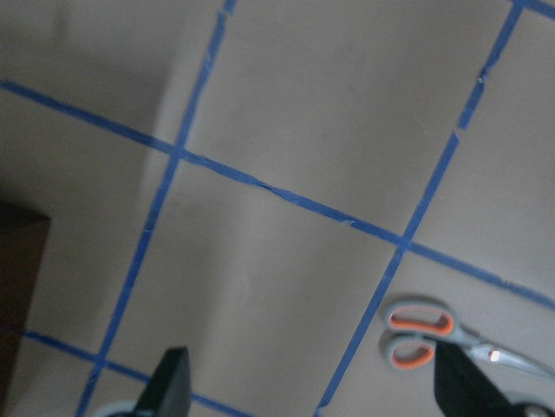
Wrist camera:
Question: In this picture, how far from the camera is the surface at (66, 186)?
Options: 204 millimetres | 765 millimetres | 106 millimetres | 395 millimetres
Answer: 395 millimetres

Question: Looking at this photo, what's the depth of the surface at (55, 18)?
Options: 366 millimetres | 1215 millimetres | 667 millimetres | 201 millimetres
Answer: 366 millimetres

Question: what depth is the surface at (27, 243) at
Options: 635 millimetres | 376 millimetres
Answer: 376 millimetres

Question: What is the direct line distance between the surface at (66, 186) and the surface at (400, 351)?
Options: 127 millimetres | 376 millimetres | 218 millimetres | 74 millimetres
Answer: 376 millimetres

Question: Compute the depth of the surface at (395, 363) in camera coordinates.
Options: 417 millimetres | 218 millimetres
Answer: 417 millimetres

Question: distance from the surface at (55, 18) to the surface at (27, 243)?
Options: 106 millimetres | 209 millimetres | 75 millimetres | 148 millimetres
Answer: 209 millimetres

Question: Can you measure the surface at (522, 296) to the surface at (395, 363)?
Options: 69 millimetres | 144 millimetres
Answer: 144 millimetres

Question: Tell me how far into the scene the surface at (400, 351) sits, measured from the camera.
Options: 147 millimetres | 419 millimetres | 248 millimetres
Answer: 419 millimetres

